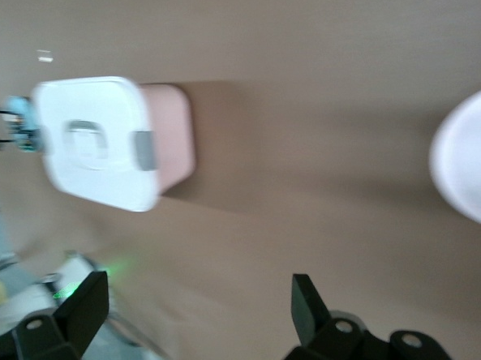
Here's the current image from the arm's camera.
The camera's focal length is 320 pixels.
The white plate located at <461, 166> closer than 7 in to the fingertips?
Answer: Nope.
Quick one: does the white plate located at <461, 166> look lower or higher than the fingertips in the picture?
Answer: Higher.
